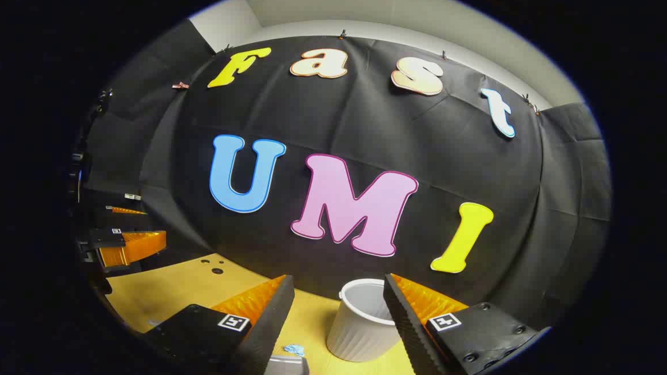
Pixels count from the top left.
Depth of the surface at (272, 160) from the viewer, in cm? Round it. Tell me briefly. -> The distance from the camera to the surface at (272, 160) is 60 cm.
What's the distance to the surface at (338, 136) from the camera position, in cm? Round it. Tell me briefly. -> The surface at (338, 136) has a depth from the camera of 56 cm.
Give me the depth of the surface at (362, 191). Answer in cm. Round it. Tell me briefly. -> The surface at (362, 191) appears at a camera distance of 56 cm.
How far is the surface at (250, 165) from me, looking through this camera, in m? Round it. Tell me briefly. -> From the viewpoint of this photo, the surface at (250, 165) is 0.62 m away.
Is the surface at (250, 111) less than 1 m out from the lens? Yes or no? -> yes
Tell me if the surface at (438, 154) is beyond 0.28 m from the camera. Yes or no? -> yes
